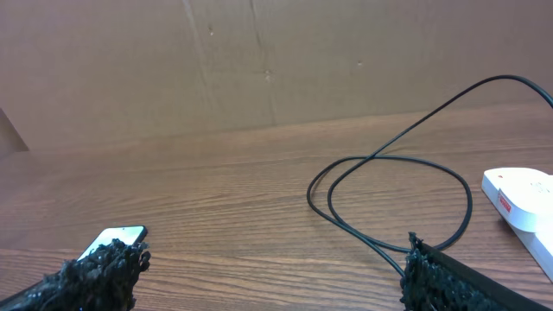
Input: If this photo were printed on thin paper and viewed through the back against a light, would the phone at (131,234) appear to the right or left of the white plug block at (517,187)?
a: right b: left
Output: a
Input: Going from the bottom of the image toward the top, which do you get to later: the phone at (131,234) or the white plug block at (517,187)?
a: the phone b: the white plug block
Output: b
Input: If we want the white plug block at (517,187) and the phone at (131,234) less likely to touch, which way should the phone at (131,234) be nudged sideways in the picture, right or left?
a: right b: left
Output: b
